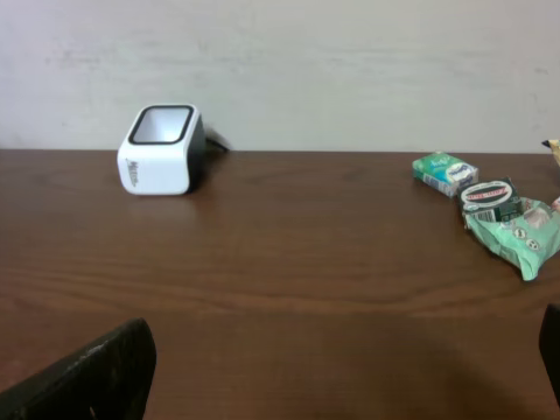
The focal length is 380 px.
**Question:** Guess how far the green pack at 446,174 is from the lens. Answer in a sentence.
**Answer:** The camera sees the green pack at 446,174 at a depth of 50.3 cm.

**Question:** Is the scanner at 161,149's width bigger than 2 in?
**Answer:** Yep.

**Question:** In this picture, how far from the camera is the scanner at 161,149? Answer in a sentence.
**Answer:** The range from the camera to the scanner at 161,149 is 45.8 cm.

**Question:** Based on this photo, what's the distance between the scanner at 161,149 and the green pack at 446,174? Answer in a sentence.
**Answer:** The real-world distance between the scanner at 161,149 and the green pack at 446,174 is approximately 36.2 cm.

